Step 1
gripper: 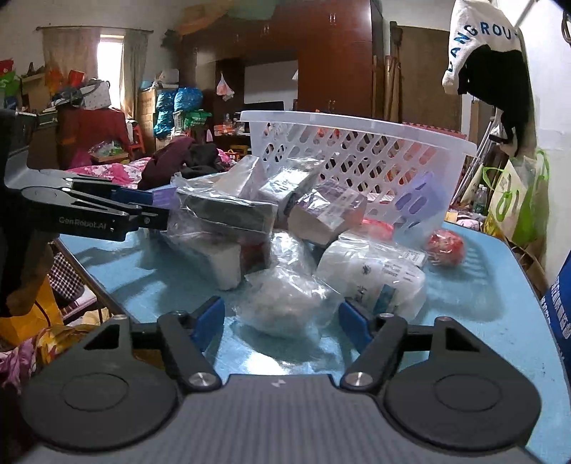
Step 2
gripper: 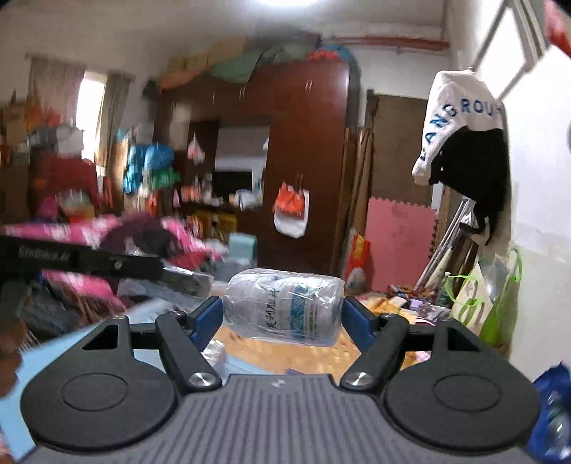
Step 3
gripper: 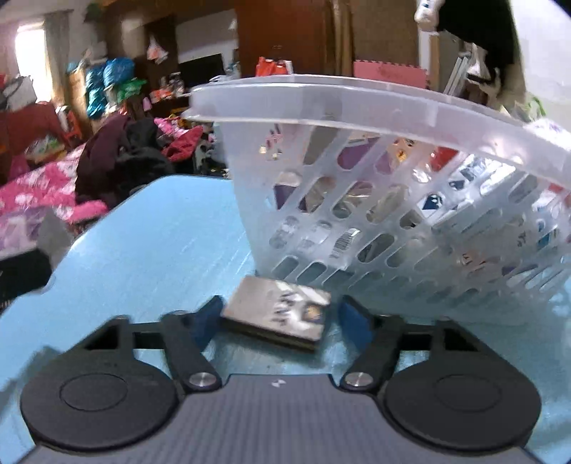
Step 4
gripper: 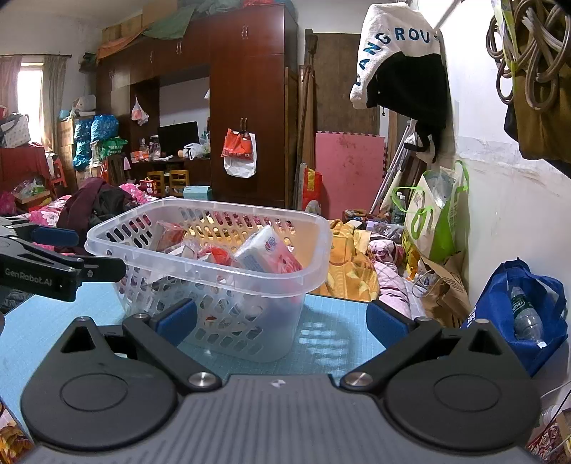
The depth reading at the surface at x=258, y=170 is 2.45 metres.
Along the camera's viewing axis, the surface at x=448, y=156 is 1.01 metres out.
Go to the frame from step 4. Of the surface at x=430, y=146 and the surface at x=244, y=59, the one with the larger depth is the surface at x=244, y=59.
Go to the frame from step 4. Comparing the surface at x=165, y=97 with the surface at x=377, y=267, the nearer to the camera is the surface at x=377, y=267.
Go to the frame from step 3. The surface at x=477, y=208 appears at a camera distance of 0.09 metres.
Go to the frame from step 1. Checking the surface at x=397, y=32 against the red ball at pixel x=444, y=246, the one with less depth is the red ball at pixel x=444, y=246.
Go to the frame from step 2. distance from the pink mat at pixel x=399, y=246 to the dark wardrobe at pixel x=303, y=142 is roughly 1.39 metres
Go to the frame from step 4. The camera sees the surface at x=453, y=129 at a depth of 0.93 metres.
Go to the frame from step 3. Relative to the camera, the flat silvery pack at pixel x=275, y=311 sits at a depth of 0.13 metres.
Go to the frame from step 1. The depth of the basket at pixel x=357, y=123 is 0.23 metres.
